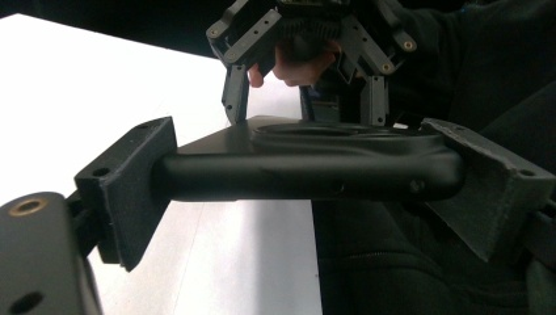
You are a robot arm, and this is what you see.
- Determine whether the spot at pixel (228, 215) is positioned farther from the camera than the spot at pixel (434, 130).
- Yep.
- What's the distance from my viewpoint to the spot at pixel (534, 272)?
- Around 6.4 cm.
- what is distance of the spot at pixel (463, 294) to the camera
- Around 24.2 cm.
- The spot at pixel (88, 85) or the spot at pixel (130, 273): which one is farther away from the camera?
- The spot at pixel (88, 85).
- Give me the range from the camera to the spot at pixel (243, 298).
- Around 21.2 cm.
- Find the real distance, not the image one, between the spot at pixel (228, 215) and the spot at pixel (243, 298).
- Around 7.8 cm.
